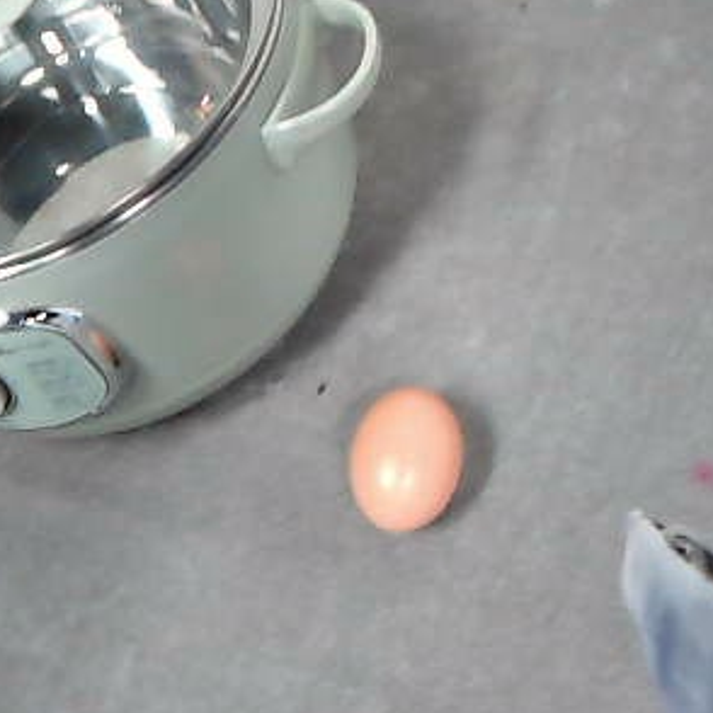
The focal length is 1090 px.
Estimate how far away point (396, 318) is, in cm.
48.2
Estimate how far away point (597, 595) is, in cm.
39.5
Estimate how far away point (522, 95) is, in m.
0.527
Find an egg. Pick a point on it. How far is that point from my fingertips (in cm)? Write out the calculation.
Where the fingertips would meet: at (278, 544), depth ≈ 13.4 cm
Egg: at (403, 459), depth ≈ 40.5 cm
Forward = object depth - fingertip depth = 40.5 - 13.4 = 27.1 cm
Right of the fingertips ≈ 4.6 cm
Down from the fingertips ≈ 2.1 cm
Total distance = √(forward² + right² + down²) = √(27.1² + 4.6² + 2.1²) = 27.6 cm
